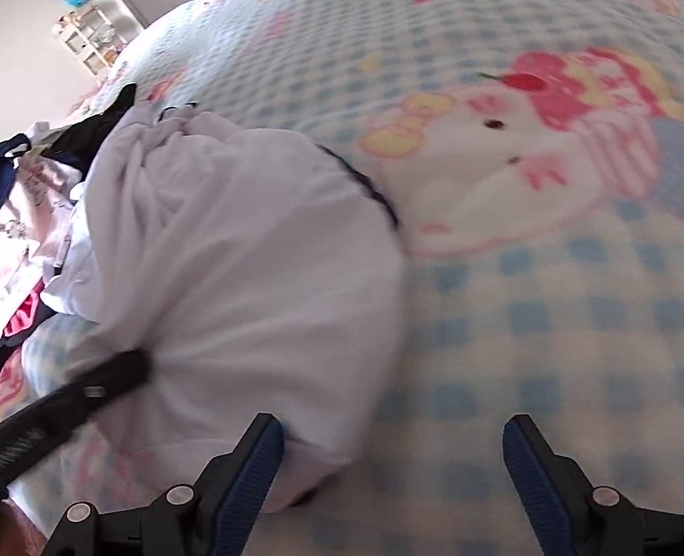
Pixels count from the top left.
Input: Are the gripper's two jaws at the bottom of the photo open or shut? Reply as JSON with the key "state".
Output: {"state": "open"}
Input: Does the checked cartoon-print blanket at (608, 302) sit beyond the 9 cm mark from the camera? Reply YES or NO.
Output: YES
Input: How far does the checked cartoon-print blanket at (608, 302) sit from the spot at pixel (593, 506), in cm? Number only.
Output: 10.5
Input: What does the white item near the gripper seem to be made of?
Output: It seems to be made of soft fabric.
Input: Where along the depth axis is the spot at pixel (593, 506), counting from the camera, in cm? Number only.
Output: 5.7
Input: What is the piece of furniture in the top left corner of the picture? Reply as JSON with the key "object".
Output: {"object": "white shelf unit"}
